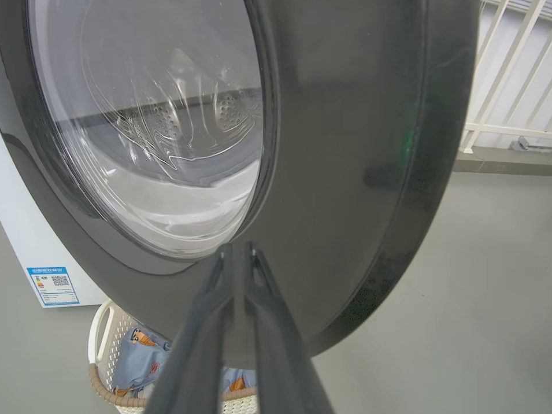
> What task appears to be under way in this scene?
Doing laundry.
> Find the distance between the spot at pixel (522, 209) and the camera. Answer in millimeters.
1224
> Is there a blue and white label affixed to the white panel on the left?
Yes, a blue and white label is affixed to the white panel.
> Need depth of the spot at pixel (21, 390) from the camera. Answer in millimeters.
408
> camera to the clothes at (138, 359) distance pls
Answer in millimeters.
400
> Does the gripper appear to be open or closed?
It appears closed.
